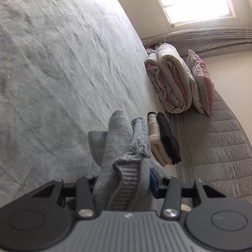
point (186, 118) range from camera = 46.4 in
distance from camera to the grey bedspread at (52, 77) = 6.9 in
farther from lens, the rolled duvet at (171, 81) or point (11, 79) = The rolled duvet at (171, 81)
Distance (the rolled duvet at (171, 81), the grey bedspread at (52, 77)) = 38.2 in
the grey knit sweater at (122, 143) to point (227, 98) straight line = 65.0 in
